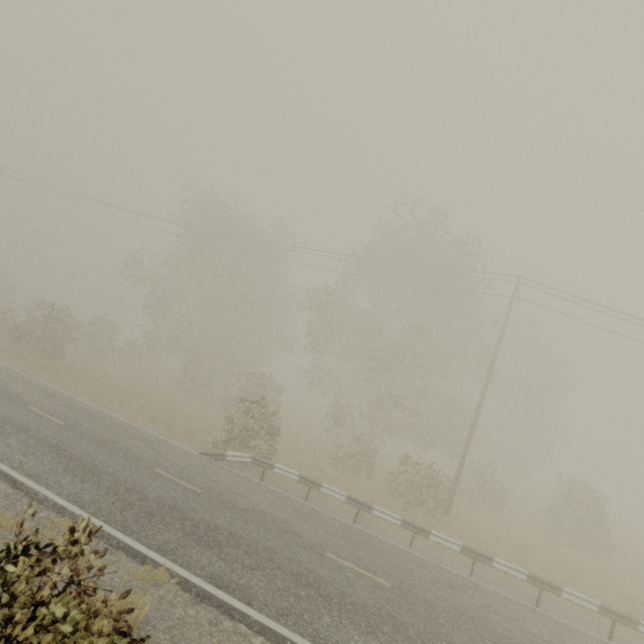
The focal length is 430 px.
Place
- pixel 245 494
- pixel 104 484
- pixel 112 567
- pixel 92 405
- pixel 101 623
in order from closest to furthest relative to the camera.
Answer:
pixel 101 623 → pixel 112 567 → pixel 104 484 → pixel 245 494 → pixel 92 405

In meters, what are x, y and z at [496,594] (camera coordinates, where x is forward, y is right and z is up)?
(12.29, 5.11, -7.97)

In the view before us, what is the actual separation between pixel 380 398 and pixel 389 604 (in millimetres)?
16219

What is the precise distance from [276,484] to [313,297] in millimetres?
15401

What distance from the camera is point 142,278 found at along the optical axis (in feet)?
114

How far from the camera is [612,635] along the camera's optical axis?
11993mm

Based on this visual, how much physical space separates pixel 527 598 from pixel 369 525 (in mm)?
5439

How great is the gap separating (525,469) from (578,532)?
16604 mm

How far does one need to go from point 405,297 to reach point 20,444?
2152cm

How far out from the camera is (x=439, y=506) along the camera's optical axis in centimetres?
1915

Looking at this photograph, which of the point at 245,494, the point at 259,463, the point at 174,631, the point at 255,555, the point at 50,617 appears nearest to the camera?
the point at 50,617

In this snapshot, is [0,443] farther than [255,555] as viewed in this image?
Yes

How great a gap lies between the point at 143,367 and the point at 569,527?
32.0 meters

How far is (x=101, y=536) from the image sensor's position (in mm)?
8981

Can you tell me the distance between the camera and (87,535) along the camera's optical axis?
4.27m

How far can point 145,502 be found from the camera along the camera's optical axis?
426 inches

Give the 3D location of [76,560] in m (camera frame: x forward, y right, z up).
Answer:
(3.96, -2.20, -2.16)

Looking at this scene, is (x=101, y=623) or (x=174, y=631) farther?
(x=174, y=631)

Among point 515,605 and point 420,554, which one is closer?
point 515,605
